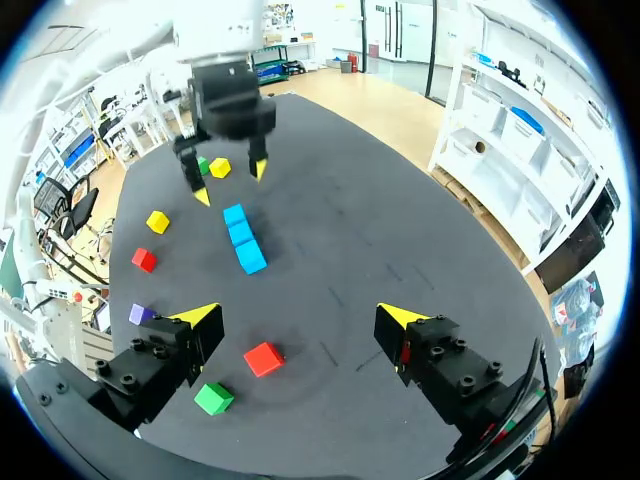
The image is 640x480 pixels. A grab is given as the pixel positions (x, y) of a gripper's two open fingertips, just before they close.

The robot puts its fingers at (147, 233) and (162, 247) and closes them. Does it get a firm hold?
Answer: No

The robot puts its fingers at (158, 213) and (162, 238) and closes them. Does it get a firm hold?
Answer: Yes

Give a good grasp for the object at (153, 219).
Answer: [[151, 235], [168, 214]]

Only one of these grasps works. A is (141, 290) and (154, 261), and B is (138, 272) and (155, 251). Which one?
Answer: B

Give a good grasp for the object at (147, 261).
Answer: [[141, 277], [153, 249]]

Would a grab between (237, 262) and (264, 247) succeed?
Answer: Yes

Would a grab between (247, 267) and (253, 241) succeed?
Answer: No

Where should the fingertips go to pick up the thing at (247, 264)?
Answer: [[229, 247], [260, 233]]

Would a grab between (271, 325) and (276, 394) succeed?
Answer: Yes

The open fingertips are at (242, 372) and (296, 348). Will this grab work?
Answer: Yes

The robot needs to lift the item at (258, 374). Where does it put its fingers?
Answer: [[249, 370], [287, 348]]

